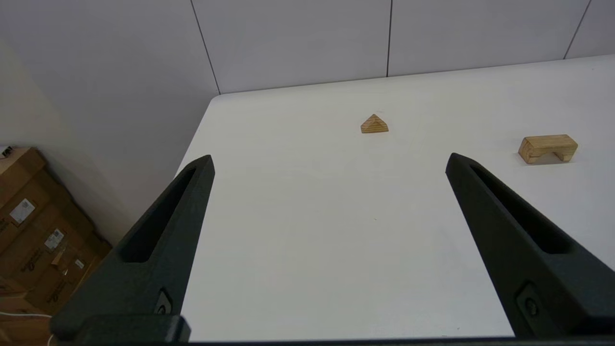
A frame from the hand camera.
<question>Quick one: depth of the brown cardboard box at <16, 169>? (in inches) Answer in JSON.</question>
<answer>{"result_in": 32.9}</answer>
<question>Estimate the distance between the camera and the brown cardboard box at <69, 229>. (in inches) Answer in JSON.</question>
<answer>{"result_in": 39.9}</answer>
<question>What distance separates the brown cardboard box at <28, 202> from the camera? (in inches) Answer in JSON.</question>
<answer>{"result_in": 34.2}</answer>
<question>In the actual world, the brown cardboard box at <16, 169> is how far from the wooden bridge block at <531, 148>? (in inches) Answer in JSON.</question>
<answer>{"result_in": 46.8}</answer>
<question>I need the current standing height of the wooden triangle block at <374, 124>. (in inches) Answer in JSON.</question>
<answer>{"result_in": 0.6}</answer>
